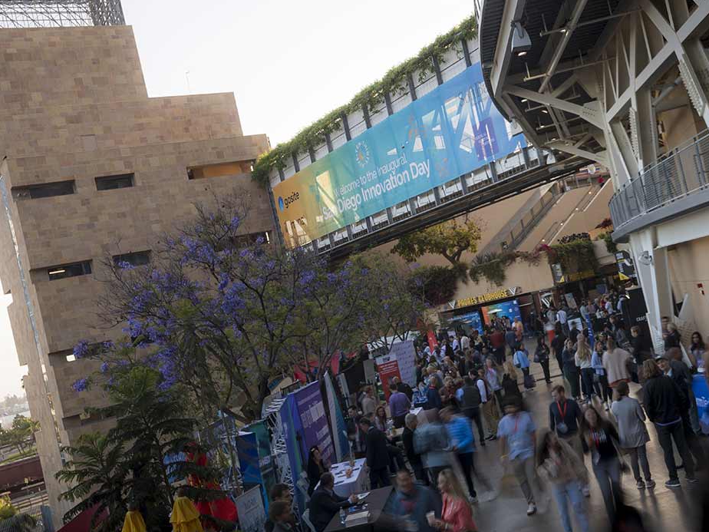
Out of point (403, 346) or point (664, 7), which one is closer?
point (664, 7)

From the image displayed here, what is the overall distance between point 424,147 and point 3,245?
28.2 m

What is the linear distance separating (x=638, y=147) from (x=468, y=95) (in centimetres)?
1691

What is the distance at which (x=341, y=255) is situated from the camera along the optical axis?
46.2m

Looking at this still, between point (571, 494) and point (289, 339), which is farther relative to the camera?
point (289, 339)

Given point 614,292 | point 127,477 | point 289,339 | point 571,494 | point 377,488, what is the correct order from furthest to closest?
point 614,292 > point 289,339 > point 127,477 > point 377,488 > point 571,494

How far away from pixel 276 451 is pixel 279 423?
48 centimetres

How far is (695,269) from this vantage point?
1976 centimetres

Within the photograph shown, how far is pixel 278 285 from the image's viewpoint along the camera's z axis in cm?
2208

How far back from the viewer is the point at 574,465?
8637mm

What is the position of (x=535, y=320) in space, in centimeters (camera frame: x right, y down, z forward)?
(830, 250, 3694)

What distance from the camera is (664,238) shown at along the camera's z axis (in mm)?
18262

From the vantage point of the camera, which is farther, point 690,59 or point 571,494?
point 690,59

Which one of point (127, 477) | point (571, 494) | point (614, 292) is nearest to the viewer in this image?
point (571, 494)

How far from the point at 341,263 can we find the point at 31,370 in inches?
809

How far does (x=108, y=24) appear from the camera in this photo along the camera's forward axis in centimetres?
5732

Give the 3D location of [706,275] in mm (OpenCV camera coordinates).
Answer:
(8329, 220, 18856)

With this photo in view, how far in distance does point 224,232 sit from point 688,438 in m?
13.7

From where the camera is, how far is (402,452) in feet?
51.6

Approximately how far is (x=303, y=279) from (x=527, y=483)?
524 inches

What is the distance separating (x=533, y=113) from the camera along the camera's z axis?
27.0 m

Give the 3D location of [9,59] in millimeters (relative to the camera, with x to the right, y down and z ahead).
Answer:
(-20924, -12545, 50163)

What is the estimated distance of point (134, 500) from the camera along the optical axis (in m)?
11.7
